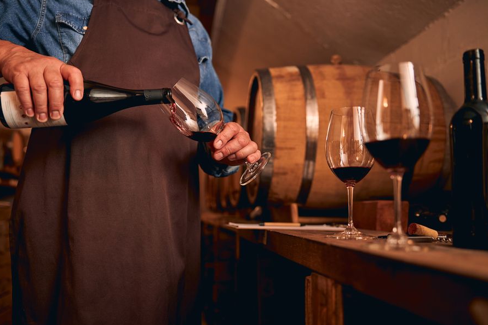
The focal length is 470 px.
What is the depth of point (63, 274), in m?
0.827
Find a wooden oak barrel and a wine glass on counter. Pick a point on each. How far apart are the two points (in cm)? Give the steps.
Wooden oak barrel: at (305, 132), depth ≈ 118.6 cm
Wine glass on counter: at (397, 129), depth ≈ 55.8 cm
Difference in the image plane ≈ 5.4 cm
Depth difference = 118.6 - 55.8 = 62.8 cm
Straight-line distance = sqrt(difference in the image plane^2 + depth difference^2) = sqrt(5.4^2 + 62.8^2) = 63.0 cm
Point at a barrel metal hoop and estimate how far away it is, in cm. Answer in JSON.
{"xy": [309, 134], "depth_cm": 118.2}
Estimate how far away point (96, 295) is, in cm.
81.4
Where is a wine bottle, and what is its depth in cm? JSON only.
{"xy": [78, 109], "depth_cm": 84.7}
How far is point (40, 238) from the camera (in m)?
0.847
